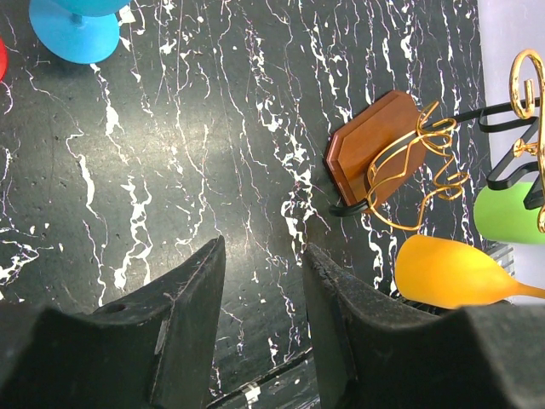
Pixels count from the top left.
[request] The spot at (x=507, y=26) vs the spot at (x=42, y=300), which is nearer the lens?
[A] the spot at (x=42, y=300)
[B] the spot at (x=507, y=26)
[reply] [A] the spot at (x=42, y=300)
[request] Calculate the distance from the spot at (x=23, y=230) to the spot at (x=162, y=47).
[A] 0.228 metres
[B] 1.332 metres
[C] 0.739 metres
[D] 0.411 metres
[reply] [A] 0.228 metres
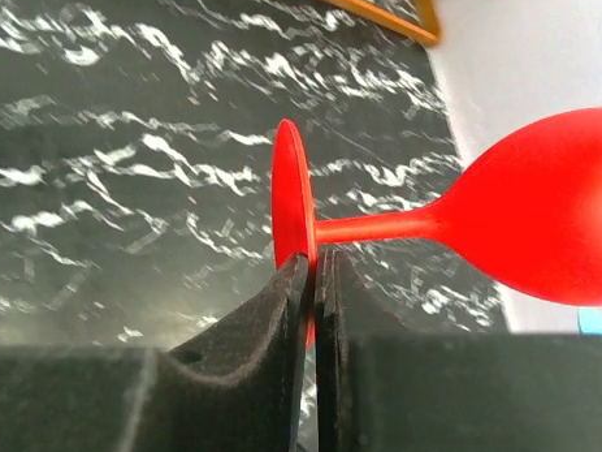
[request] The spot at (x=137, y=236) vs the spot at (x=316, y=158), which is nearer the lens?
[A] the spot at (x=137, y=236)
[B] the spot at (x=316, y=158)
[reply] [A] the spot at (x=137, y=236)
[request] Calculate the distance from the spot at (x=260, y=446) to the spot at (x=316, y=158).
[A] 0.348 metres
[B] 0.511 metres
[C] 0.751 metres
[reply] [B] 0.511 metres
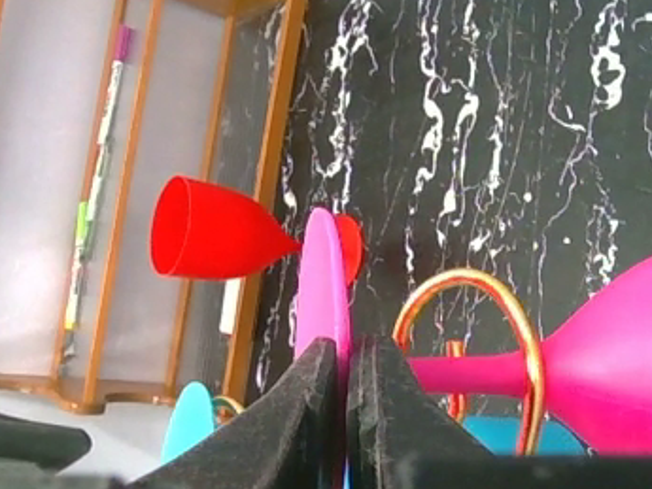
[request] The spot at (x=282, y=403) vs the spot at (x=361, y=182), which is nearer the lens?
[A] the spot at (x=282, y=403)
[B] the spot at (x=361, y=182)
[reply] [A] the spot at (x=282, y=403)
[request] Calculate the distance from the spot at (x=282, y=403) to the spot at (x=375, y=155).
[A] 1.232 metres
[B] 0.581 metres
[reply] [B] 0.581 metres
